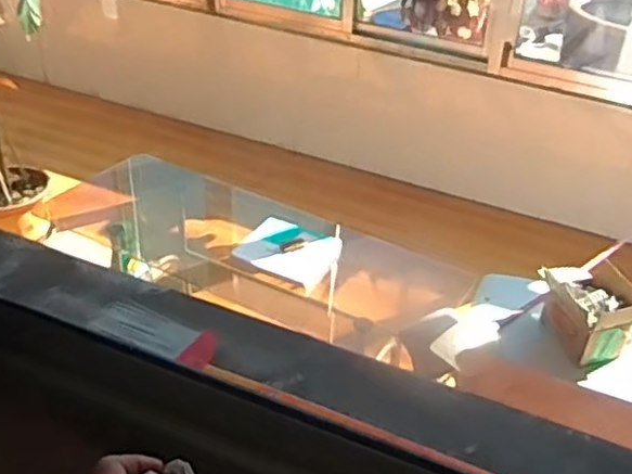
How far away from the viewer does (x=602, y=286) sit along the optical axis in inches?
51.64

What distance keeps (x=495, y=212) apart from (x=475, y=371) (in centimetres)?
150.6

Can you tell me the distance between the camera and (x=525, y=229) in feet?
8.557

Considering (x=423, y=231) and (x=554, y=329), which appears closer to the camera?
(x=554, y=329)

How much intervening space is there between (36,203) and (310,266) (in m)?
1.177

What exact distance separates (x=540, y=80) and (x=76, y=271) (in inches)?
86.30

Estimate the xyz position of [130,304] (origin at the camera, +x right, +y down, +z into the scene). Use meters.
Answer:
(-0.253, 0.093, 0.976)

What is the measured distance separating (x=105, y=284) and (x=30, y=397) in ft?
0.597

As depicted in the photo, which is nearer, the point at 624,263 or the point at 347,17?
the point at 624,263

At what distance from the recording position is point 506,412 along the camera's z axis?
0.834m

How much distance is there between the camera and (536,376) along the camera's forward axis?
1.288 metres

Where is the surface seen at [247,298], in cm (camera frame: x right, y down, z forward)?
(-20.4, 18.7, 211.5)

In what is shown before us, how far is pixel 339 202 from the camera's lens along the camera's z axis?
2.985 metres

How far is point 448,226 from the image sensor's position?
9.114 ft

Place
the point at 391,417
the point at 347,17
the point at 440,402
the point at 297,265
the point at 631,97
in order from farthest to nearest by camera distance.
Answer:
the point at 347,17
the point at 631,97
the point at 297,265
the point at 391,417
the point at 440,402

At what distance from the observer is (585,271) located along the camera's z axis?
52.43 inches

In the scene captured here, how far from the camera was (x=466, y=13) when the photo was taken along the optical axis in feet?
9.122

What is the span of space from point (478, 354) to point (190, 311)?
0.585 meters

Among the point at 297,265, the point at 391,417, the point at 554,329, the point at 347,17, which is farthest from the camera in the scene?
the point at 347,17

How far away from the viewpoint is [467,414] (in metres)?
0.830

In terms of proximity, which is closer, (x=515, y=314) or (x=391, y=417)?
(x=391, y=417)

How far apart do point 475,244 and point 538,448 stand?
6.365 ft

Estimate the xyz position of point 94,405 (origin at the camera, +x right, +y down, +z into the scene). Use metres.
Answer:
(-0.262, 0.201, 0.849)
